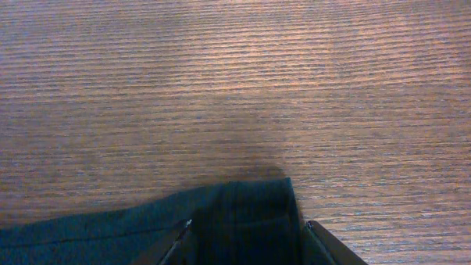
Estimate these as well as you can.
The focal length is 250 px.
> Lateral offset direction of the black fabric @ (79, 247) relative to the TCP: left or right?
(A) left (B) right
A
